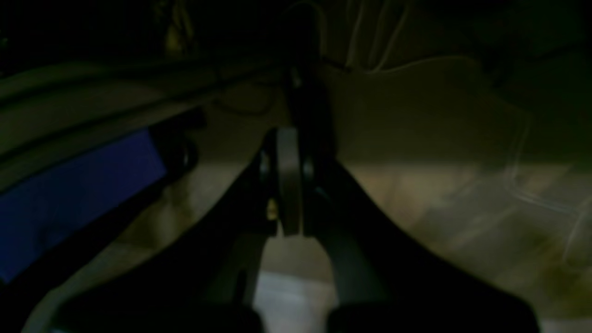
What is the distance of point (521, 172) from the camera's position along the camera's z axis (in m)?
0.17

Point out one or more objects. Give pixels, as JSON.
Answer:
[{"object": "blue mount", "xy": [70, 199]}]

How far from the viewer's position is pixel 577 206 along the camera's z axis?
0.17 metres

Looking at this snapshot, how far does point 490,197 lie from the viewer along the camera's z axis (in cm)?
18.6
